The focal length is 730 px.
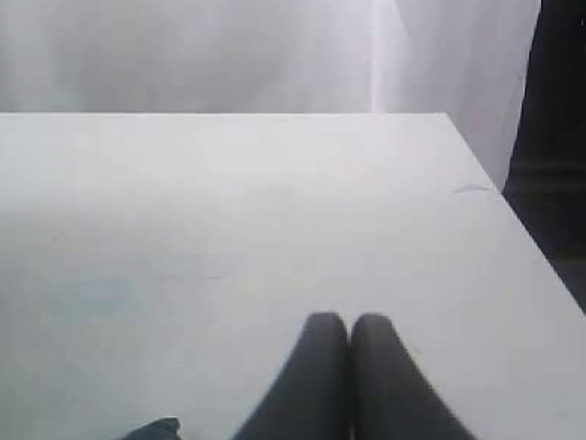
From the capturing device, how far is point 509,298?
49.8 centimetres

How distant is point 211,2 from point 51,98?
0.202 meters

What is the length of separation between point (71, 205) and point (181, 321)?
0.164m

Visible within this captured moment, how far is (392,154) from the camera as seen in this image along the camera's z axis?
677mm

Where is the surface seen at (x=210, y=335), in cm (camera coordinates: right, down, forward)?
(-5.0, 6.9, 45.4)

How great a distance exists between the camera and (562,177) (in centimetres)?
179.3

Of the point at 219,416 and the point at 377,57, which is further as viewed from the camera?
the point at 377,57

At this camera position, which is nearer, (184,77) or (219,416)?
(219,416)

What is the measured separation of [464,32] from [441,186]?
258 millimetres

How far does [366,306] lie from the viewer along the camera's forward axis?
0.486m

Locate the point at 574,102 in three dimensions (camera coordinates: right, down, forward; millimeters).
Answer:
(654, -272, 1669)

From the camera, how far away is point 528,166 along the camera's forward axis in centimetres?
177.2

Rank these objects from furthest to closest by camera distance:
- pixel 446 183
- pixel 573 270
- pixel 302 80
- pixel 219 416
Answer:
pixel 573 270 → pixel 302 80 → pixel 446 183 → pixel 219 416

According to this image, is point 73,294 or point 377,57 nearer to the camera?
point 73,294

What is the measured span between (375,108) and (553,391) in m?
0.474

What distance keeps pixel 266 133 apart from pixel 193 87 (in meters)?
0.153

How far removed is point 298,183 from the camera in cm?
62.1

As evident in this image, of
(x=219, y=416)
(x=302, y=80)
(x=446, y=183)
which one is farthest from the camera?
(x=302, y=80)

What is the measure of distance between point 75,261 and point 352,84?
1.369ft

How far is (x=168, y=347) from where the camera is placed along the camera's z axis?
17.46 inches

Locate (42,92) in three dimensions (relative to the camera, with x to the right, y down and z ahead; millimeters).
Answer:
(-266, -137, 802)

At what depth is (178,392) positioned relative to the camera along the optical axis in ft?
1.360

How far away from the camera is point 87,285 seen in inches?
19.32
